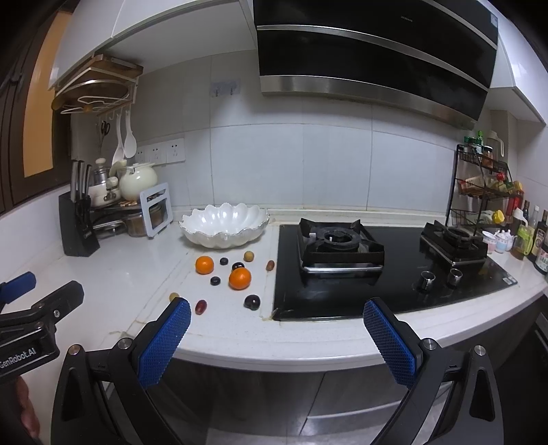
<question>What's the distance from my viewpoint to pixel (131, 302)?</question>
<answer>Roughly 35.8 centimetres.</answer>
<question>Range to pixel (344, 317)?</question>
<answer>Its depth is about 33.9 centimetres.</answer>
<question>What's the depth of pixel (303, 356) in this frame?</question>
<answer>Approximately 27.3 centimetres.</answer>
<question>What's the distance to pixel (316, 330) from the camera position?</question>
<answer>Its depth is about 32.0 centimetres.</answer>
